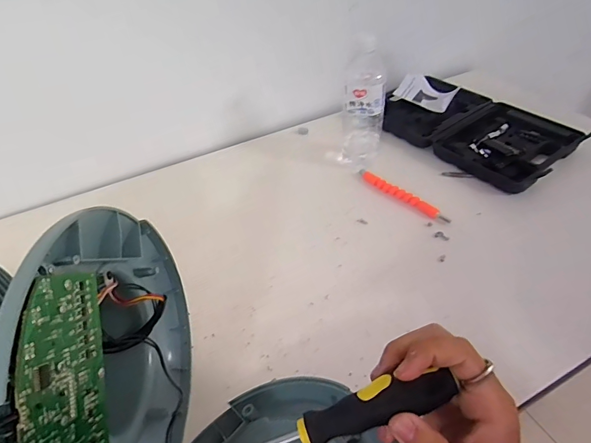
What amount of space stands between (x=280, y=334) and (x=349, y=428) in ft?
0.72

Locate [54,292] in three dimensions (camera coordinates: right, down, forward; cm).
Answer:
(-15.2, 4.5, 24.9)

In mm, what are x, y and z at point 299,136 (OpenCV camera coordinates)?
(9, -157, 736)

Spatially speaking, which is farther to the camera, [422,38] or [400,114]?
[422,38]

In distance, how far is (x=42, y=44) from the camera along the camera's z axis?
2.643ft

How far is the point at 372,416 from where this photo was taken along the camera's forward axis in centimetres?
25.1

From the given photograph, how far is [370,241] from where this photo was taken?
1.879 ft

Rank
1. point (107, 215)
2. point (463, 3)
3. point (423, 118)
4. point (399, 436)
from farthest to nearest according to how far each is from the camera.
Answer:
point (463, 3) → point (423, 118) → point (107, 215) → point (399, 436)

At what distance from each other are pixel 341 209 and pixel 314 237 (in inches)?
2.77

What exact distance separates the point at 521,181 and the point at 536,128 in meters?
0.15

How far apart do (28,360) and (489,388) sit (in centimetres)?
27.1

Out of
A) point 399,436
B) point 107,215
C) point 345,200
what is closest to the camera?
point 399,436

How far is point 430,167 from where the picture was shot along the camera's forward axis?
0.66 m

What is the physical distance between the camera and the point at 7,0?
0.77 meters

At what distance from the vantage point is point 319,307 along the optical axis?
1.609 ft

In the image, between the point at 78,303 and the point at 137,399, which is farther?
the point at 137,399

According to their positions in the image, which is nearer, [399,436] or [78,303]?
[399,436]

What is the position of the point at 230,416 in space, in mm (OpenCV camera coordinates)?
(-63, 191, 387)

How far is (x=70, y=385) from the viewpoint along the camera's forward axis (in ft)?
0.82

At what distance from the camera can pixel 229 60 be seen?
3.118 feet

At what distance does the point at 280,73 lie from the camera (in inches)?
36.54

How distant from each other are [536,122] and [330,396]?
595 millimetres

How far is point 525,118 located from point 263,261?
20.36 inches
